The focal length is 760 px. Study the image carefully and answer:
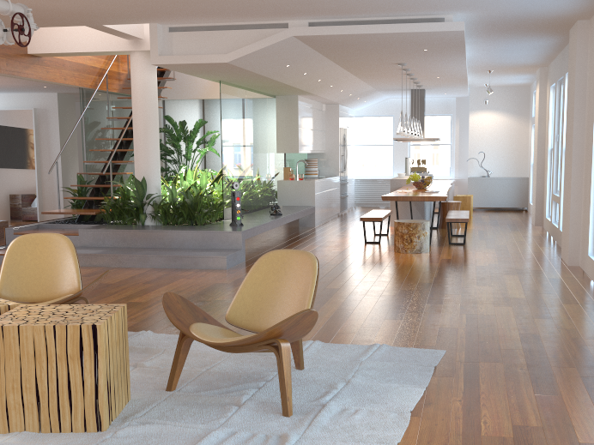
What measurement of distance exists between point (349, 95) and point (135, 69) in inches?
227

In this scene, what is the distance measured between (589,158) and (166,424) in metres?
5.97

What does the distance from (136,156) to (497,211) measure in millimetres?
9117

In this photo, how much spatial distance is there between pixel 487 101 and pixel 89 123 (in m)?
8.40

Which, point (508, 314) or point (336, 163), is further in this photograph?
point (336, 163)

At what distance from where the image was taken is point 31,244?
5.45 m

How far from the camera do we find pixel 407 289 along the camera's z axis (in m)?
7.17

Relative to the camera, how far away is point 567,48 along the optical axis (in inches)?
397

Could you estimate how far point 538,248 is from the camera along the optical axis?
33.1ft

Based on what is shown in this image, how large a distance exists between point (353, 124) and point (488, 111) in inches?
120

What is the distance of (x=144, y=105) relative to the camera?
9893 mm

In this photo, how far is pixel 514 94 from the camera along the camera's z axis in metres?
16.7

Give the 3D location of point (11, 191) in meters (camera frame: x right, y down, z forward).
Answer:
(-5.07, -0.54, 13.88)

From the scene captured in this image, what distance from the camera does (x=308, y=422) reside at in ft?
11.8

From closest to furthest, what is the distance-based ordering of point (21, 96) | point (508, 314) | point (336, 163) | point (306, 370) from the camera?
point (306, 370)
point (508, 314)
point (21, 96)
point (336, 163)

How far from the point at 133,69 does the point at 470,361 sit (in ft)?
22.0

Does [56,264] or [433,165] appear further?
[433,165]

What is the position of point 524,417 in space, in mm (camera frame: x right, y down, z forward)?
(1116, 957, 3649)

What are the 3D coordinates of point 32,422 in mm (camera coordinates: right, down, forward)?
(-1230, 932, 3568)

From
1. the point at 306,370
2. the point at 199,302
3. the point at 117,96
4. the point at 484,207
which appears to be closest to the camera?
the point at 306,370

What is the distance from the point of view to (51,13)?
26.2ft

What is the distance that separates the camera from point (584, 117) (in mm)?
8333

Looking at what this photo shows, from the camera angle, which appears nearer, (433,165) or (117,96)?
(117,96)
